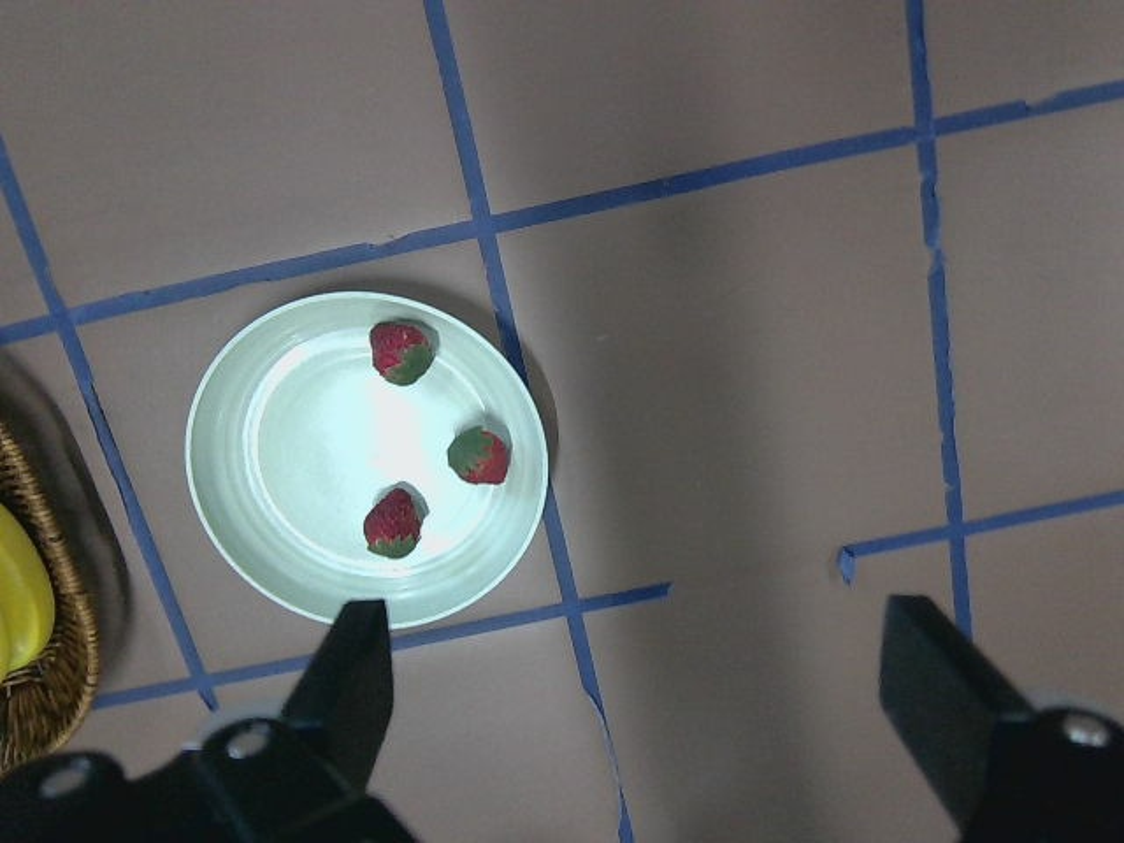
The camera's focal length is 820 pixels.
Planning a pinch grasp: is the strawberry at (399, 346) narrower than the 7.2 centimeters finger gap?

yes

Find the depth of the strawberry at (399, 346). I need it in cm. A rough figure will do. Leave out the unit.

42

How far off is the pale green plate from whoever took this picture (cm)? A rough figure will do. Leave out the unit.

46

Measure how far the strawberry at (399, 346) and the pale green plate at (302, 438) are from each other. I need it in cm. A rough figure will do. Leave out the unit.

9

